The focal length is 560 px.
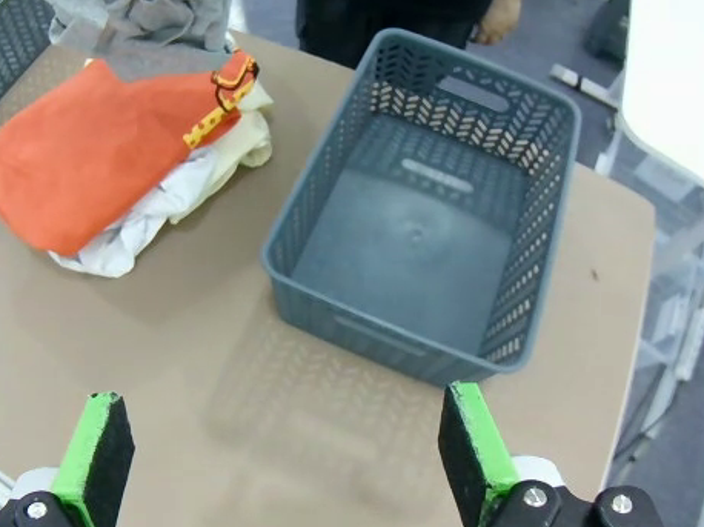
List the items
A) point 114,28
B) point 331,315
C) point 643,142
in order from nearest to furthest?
point 114,28, point 331,315, point 643,142

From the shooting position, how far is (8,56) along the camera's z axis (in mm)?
578

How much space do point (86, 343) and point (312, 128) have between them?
342mm

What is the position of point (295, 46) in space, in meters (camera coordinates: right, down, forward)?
(-0.187, -0.754, 1.843)

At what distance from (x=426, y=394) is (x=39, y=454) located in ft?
1.227

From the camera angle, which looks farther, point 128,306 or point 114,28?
point 128,306

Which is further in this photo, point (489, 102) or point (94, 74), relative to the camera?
point (489, 102)

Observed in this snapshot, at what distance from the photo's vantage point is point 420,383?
20.58 inches

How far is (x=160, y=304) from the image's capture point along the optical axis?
0.523m

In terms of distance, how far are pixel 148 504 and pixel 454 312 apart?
34.5cm

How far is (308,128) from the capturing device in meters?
0.628

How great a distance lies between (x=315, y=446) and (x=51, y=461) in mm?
250

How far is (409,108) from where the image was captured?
0.623 meters

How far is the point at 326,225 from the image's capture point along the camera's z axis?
57.5 cm

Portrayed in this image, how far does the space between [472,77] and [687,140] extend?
412mm

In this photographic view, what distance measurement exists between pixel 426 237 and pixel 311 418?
222 millimetres

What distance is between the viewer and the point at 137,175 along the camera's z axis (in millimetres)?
474

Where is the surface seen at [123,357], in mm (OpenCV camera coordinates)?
(-216, 90, 497)

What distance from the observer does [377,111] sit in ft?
2.099

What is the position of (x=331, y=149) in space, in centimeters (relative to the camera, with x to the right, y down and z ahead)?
(-1.8, -10.4, 50.4)

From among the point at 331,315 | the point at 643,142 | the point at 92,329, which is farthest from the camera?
the point at 643,142

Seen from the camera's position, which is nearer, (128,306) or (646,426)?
(128,306)

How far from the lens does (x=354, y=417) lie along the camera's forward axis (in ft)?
1.649
